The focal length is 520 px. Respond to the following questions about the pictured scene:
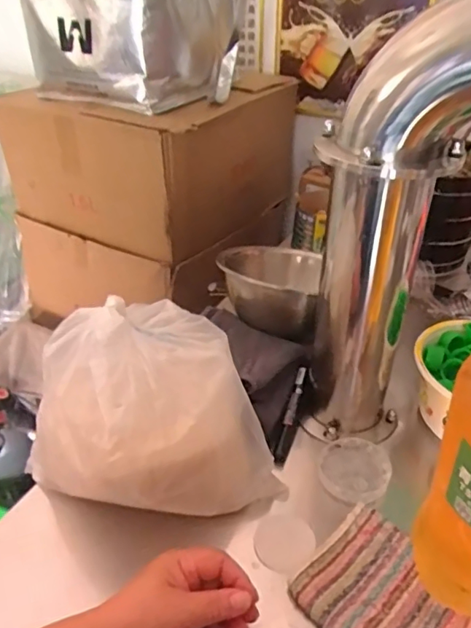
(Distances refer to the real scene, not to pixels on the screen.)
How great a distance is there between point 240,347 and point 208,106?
51.4cm

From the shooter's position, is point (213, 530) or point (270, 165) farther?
point (270, 165)

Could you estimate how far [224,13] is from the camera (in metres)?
0.890

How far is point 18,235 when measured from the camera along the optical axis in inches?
50.79

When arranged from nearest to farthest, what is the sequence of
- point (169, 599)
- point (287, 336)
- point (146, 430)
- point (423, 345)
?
point (169, 599), point (146, 430), point (423, 345), point (287, 336)

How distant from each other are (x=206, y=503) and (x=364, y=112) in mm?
415

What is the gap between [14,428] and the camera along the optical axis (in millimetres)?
1160

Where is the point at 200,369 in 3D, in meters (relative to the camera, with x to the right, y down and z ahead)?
(-0.034, 0.055, 0.513)

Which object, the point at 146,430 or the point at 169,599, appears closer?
the point at 169,599

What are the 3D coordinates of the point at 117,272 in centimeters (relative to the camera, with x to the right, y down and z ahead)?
(-24.4, -8.7, 107.0)

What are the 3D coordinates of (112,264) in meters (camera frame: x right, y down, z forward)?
(-0.252, -0.103, 1.065)

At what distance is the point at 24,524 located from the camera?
0.557 meters

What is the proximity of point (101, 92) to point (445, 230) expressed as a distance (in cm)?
69.2

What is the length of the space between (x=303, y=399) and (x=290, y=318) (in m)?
0.116

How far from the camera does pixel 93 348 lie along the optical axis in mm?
511

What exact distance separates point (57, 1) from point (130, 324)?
0.788 metres

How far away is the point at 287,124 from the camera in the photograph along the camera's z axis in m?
1.272

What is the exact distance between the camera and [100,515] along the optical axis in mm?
557

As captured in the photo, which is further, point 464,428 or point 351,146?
point 351,146

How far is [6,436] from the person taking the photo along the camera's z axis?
1.150m

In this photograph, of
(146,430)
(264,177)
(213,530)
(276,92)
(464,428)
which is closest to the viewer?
(464,428)

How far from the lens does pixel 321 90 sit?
1.217m

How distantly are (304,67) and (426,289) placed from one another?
62.3 cm
